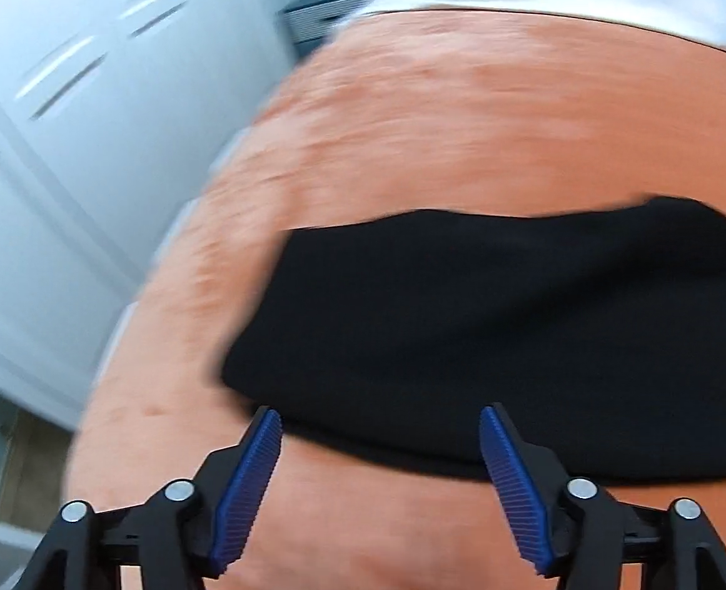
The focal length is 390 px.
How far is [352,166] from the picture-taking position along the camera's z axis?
40.7 centimetres

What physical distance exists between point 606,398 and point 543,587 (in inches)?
4.73

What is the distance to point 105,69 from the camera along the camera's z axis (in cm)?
73.1

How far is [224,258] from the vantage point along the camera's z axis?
367 millimetres

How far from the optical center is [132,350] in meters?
0.33

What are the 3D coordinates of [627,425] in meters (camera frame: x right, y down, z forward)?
(0.160, 0.077, 0.186)

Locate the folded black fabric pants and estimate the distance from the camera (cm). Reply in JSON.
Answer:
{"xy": [537, 347], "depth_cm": 22.8}

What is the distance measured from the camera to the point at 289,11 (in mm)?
1378

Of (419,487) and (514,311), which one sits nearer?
(419,487)

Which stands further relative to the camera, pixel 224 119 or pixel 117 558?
pixel 224 119

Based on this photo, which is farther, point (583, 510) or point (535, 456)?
point (535, 456)

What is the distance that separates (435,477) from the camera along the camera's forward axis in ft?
0.69

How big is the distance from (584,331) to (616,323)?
26 mm

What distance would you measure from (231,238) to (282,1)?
5.538 ft

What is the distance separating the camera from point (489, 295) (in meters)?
0.26

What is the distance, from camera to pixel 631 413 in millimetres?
188

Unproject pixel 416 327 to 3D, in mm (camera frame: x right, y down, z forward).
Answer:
(35, 22, 256)

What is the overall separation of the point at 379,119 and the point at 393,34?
391 millimetres
